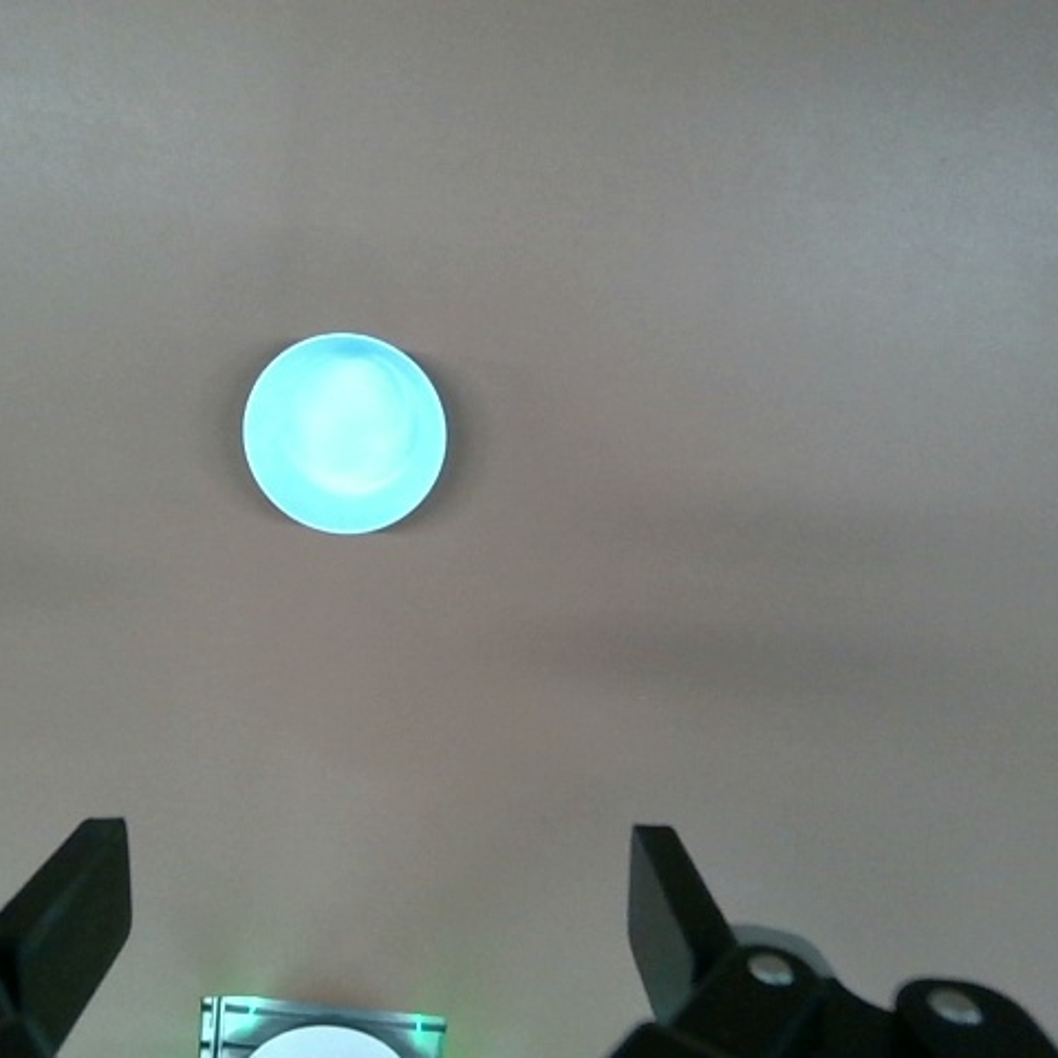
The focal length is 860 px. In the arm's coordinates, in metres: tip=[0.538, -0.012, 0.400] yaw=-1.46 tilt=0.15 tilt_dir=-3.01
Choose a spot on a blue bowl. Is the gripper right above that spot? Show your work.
Blue bowl: at (342, 419)
Going straight down, the gripper lands at: (417, 468)
Gap right in the picture ≈ -0.047 m
Gap up in the picture ≈ 0.028 m
Picture right, in the arm's axes = (cos(yaw), sin(yaw)) = (cos(-1.46), sin(-1.46)) = (0.111, -0.994)
Picture up, in the arm's axes = (-sin(yaw), cos(yaw)) = (0.994, 0.111)
Move = gap right × picture right + gap up × picture up = -0.047 × (0.111, -0.994) + 0.028 × (0.994, 0.111) = (0.023, 0.050) m
Target = tip + move = (0.538, -0.012) + (0.023, 0.050) = (0.561, 0.038) m
Length of the move = √(0.023² + 0.050²) = 0.055 m
Lined up (within 0.02 m)? 0.055 ≥ 0.02, so no
